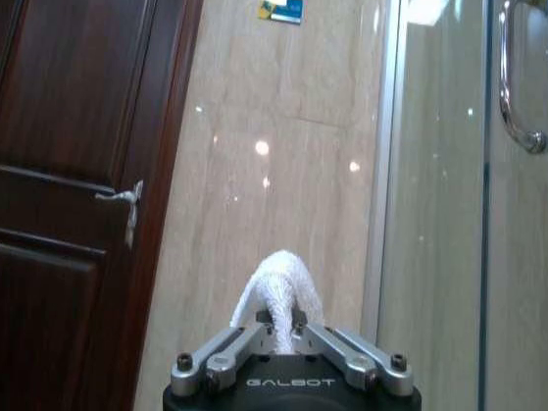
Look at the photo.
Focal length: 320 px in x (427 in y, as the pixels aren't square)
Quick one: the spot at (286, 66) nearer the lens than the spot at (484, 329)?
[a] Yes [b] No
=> b
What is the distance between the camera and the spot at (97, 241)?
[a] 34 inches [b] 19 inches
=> a
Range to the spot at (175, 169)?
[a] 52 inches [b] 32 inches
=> b
